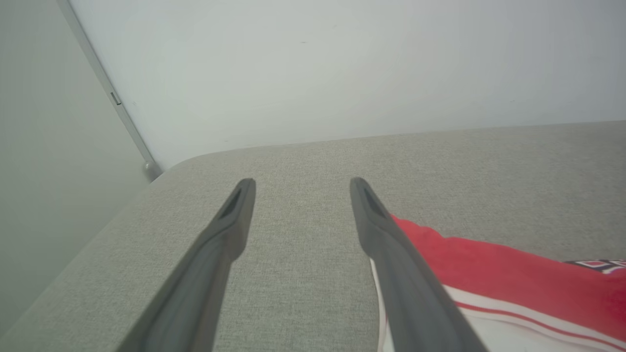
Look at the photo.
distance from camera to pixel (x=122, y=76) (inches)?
About 25.6 in.
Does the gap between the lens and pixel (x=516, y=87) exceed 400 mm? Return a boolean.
True
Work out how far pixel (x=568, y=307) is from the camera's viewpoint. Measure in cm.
About 14.6 cm.
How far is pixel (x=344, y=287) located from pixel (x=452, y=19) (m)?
About 0.573 m.
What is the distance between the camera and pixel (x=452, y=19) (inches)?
About 19.2 in.
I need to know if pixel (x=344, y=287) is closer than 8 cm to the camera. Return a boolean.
False
